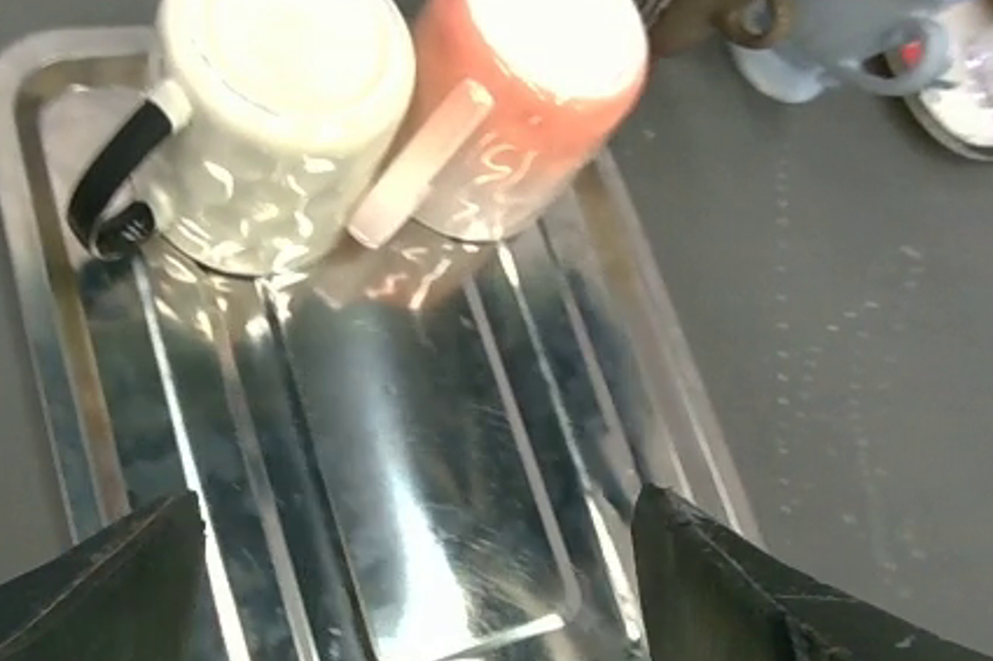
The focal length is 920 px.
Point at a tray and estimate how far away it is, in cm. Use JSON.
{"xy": [421, 428], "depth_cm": 35.2}
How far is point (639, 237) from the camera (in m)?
0.407
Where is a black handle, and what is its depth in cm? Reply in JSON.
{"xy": [108, 232], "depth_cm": 30.5}
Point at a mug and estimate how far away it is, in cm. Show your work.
Pixel: (265, 124)
Endpoints: (148, 72), (371, 173)
Size in the image = √((371 - 148)² + (173 - 72)²) = 245 px
Actual size ≈ 7.6 cm
Distance from the camera = focal length · actual size / size in the image = 920 · 7.6 / 245 = 28.5 cm
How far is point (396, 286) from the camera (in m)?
0.368
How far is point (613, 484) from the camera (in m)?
0.373
